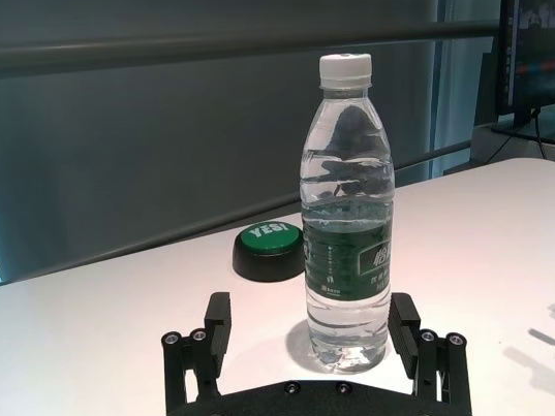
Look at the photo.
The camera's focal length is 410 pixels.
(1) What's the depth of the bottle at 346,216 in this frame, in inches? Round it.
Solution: Approximately 10 in.
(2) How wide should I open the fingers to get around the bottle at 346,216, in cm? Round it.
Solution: Approximately 6 cm.
